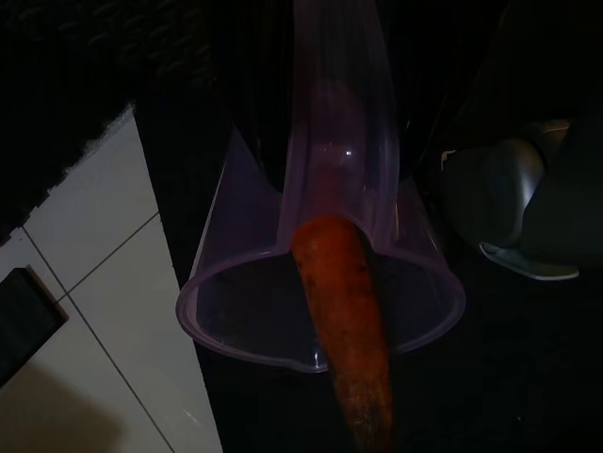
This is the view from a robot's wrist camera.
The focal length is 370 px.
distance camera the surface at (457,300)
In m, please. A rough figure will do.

0.12 m

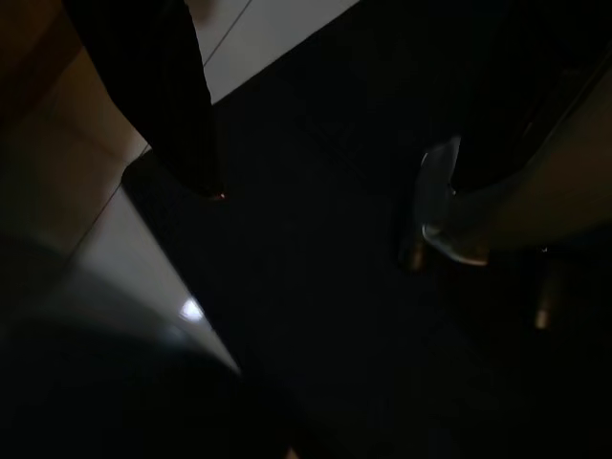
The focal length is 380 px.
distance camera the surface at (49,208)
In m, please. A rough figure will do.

0.78 m

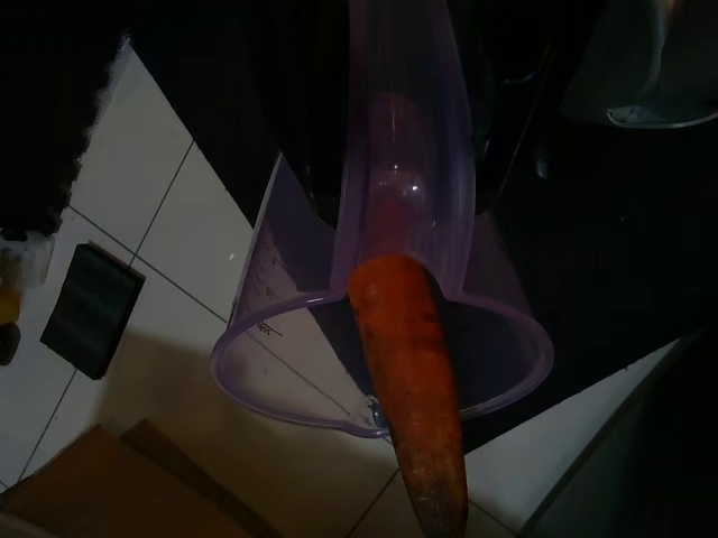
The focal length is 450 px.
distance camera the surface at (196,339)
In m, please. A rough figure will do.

0.82 m

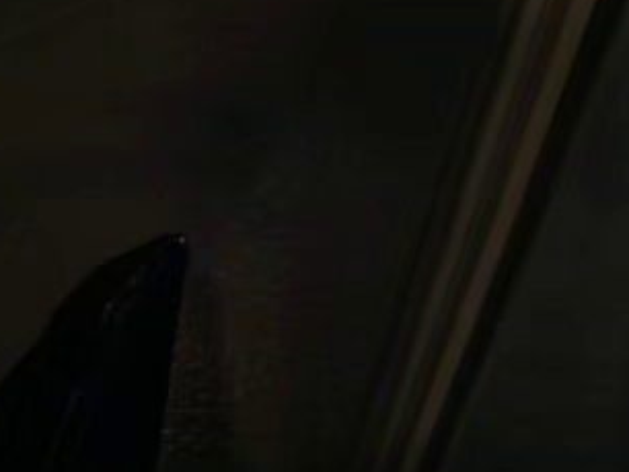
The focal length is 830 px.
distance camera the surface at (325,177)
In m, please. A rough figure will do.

0.12 m

